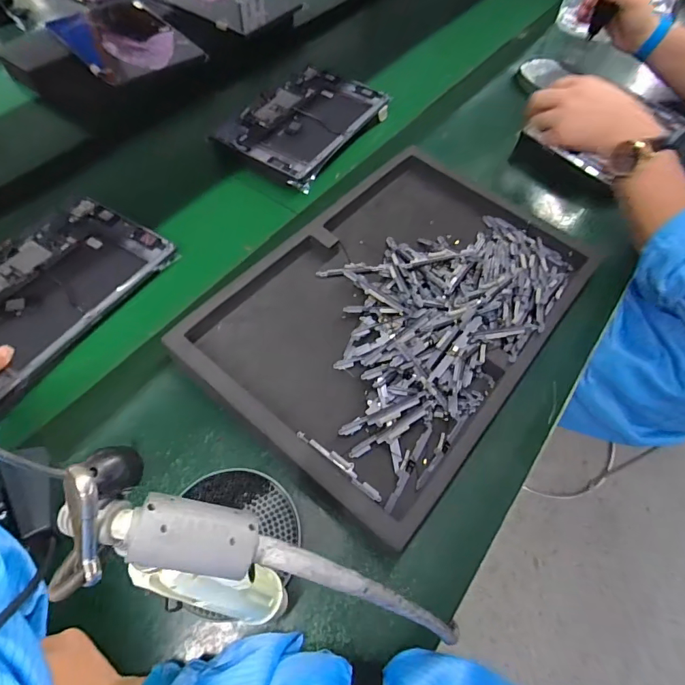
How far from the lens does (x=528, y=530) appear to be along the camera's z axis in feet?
3.763

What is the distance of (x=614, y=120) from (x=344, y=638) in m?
0.624

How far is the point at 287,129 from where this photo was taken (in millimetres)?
648

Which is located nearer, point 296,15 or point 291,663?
point 291,663

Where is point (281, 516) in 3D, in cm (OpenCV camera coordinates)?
(-5.4, 15.4, 38.5)

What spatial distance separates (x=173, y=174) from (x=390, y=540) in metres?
0.733

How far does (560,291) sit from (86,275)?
54.4 centimetres

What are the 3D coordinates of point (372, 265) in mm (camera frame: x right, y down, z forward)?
(35, -91, 515)

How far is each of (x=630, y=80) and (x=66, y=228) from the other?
3.469 ft

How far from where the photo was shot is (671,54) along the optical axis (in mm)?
806

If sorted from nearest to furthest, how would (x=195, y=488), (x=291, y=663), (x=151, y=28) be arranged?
(x=291, y=663) < (x=195, y=488) < (x=151, y=28)

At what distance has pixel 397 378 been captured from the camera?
44.1cm

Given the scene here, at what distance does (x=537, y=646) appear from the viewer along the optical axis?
96.6cm

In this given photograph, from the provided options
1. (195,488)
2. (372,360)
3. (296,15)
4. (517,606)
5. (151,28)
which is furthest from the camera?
(151,28)

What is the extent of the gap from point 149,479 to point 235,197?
14.92 inches

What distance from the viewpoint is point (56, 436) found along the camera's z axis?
16.13 inches

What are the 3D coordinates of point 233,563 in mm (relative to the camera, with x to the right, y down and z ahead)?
(-32, 65, 128)

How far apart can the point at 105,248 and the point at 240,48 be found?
51.2 centimetres

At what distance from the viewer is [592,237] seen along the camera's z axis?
0.556 metres

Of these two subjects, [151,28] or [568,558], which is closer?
[568,558]

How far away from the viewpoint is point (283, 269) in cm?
50.6

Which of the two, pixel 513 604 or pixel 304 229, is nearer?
pixel 304 229

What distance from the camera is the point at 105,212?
55.9 centimetres
